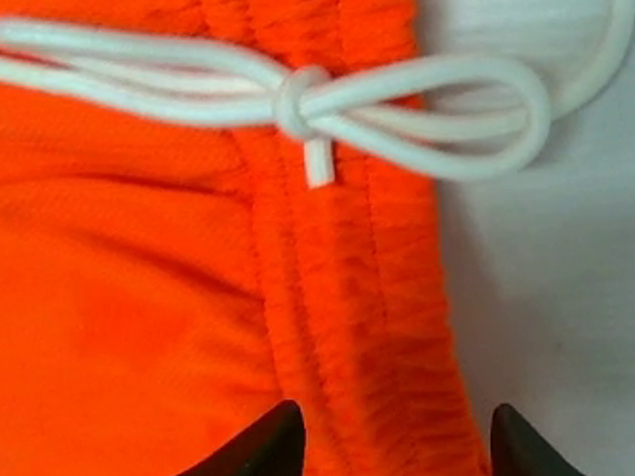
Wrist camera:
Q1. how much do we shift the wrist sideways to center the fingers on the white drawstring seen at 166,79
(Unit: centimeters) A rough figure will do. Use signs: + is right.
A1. -5

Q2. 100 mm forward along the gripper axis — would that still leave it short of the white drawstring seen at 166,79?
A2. no

